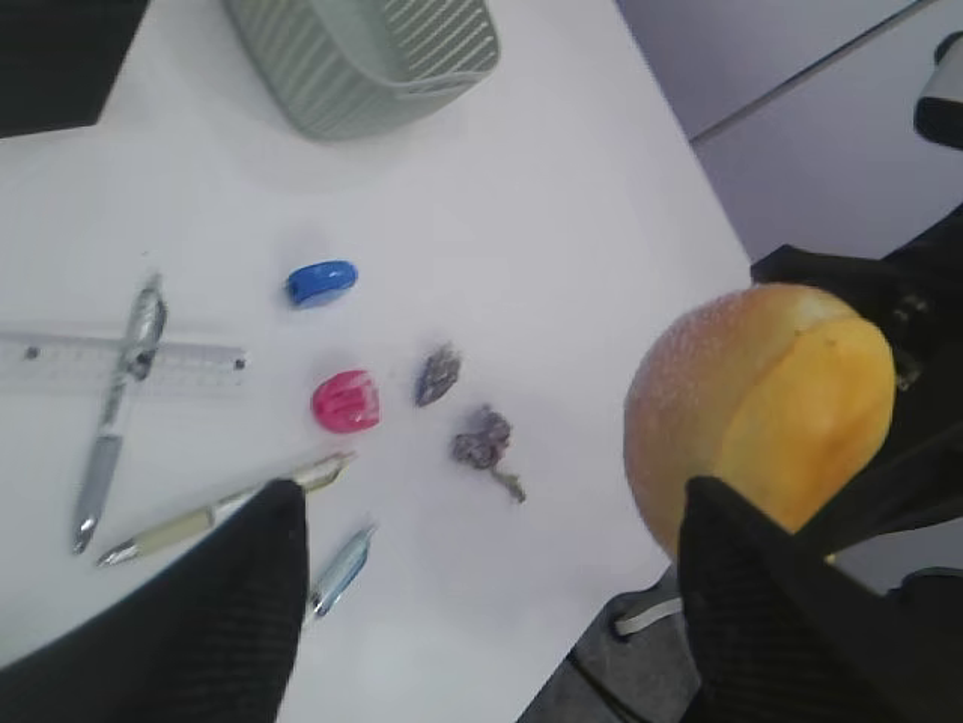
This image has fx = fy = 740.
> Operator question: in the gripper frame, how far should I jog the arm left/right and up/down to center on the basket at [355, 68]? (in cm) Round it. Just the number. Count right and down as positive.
-8, -6
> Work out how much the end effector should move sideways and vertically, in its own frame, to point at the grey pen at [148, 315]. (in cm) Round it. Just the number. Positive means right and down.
-19, 6
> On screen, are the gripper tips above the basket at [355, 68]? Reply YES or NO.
NO
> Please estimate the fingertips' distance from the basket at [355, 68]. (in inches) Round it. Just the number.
15
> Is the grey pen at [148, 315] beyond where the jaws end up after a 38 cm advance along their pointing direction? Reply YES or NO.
NO
